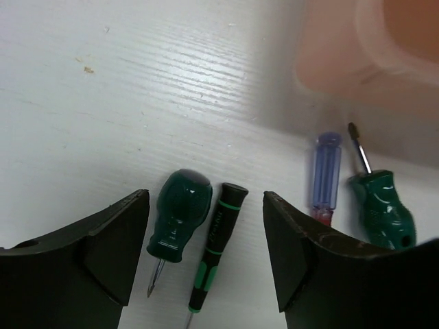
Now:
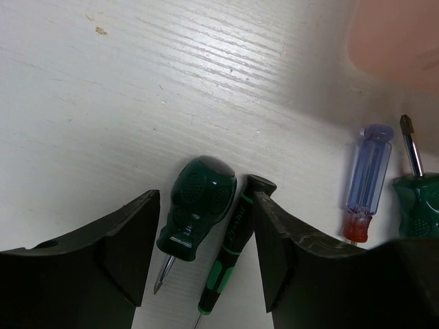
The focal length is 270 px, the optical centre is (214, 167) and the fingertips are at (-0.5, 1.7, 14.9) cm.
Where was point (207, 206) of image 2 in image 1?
[188, 211]
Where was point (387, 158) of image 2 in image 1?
[339, 160]
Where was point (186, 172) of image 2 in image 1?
[169, 184]
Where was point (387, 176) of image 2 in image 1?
[343, 175]
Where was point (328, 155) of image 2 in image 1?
[291, 161]
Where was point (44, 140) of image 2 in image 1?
[42, 165]
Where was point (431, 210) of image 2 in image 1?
[378, 201]
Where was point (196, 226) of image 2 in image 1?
[180, 230]
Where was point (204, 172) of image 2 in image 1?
[183, 182]
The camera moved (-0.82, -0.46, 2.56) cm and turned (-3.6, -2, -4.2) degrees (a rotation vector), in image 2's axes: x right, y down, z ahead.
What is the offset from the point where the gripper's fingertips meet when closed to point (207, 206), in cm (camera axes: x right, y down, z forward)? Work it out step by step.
Match in image 1: (188, 211)
Lens distortion: small
Corrected for the turn = (188, 211) rotated by (3.6, 2, 4.2) degrees = (195, 192)
Disparity in y = 192 - 206 = -14 px
Pixels from centre = 192 - 167 = 25 px
Depth = (focal length * move down - pixels from centre * move ahead) / disparity = (270 * (-0.46) - 25 * 2.56) / (-14) = (-124.2 - 64) / (-14) = -188.2 / (-14) = 13.4 cm
Right of the camera = (x - centre x) * depth / focal length = (207 - 214) * 13.4 / 270 = -0.3 cm
Down from the camera = (y - centre y) * depth / focal length = (206 - 167) * 13.4 / 270 = 1.9 cm
From the fingertips = (right, down, depth) - fingertips = (-0.3, 1.9, 13.4) - (-0.5, 1.7, 14.9) = (0.2, 0.2, -1.5) cm
Is that point where the fingertips would close? maybe
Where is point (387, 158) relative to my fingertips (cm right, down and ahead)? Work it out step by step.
Match in image 1: (339, 160)
Lens distortion: small
Corrected for the turn = (339, 160) rotated by (3.6, 2, 4.2) degrees = (352, 152)
Disparity in x = 352 - 387 = -35 px
Pixels from centre = 352 - 214 = 138 px
Depth = (focal length * move right - pixels from centre * move ahead) / disparity = (270 * (-0.82) - 138 * 2.56) / (-35) = (-221.4 - 353.28) / (-35) = -574.68 / (-35) = 16.4 cm
Right of the camera ~ 10.7 cm
Down from the camera ~ -0.5 cm
From the fingertips = (right, down, depth) - fingertips = (10.7, -0.5, 16.4) - (-0.5, 1.7, 14.9) = (11.2, -2.2, 1.5) cm
Is that point where the fingertips would close? no
